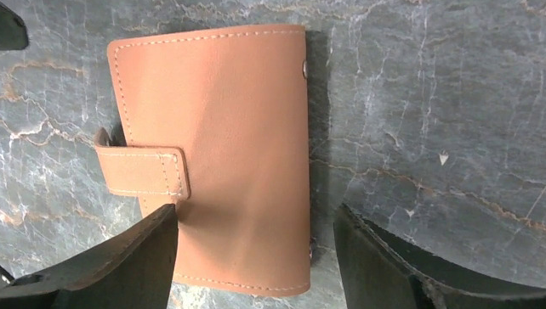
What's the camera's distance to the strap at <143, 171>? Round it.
15 centimetres
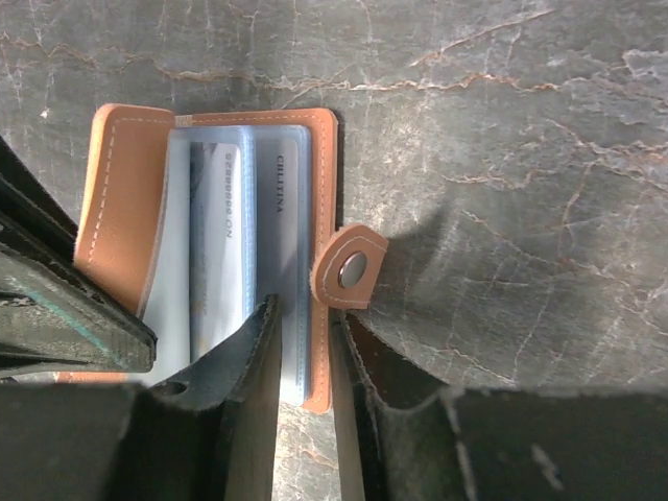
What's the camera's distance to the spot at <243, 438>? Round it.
6 centimetres
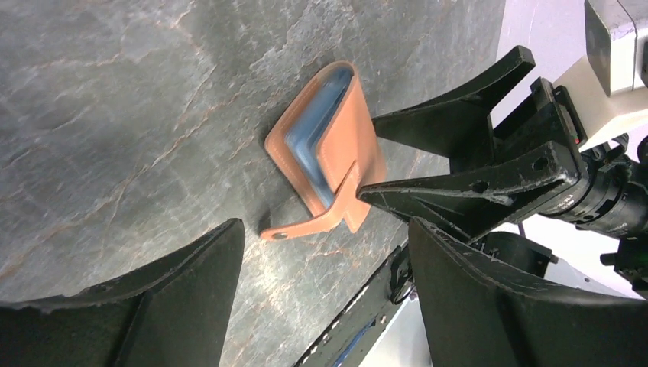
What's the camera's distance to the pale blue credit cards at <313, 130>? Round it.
19 centimetres
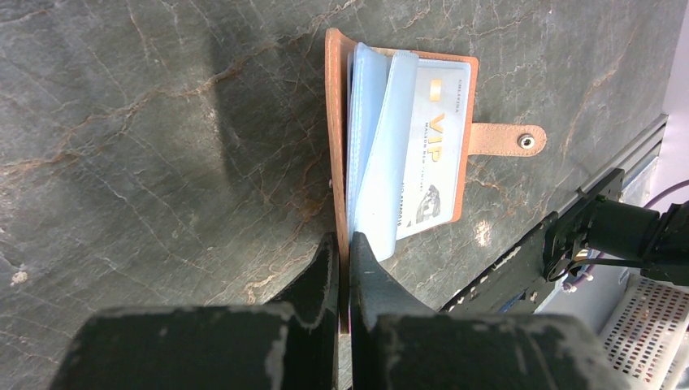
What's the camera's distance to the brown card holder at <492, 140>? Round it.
23 centimetres
